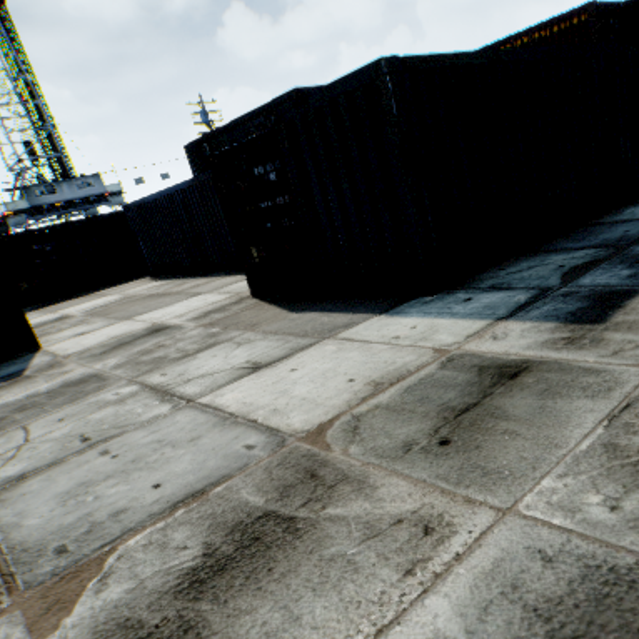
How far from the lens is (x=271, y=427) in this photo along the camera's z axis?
4.51 meters

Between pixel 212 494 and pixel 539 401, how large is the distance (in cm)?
237

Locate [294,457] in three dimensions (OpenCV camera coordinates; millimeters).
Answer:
(-172, 1021, 3837)

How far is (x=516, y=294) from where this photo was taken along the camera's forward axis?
6.44m

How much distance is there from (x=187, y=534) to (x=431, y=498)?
1510 mm

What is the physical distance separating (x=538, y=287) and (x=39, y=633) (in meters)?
5.92

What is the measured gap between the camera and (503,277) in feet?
24.5

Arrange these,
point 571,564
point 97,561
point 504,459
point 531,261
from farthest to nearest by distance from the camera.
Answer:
point 531,261 > point 97,561 > point 504,459 > point 571,564

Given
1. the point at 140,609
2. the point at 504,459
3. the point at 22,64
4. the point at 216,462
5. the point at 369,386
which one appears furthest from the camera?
the point at 22,64

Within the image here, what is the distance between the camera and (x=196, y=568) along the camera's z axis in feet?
9.46

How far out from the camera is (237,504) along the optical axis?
135 inches

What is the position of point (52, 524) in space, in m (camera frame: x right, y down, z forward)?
(-1.87, 1.48, 3.92)

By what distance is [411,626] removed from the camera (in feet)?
6.65

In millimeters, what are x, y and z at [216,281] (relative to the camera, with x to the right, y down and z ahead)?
(-2940, -1004, 16555)

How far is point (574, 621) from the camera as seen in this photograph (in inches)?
70.7

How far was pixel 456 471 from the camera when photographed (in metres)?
3.04

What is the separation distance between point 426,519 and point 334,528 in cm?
52

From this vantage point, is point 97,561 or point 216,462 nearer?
point 97,561

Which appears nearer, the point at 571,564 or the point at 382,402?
the point at 571,564

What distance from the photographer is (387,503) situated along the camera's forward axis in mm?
2933

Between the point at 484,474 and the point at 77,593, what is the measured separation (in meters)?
2.37

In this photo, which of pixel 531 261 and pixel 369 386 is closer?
pixel 369 386

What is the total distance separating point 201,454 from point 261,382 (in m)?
1.51
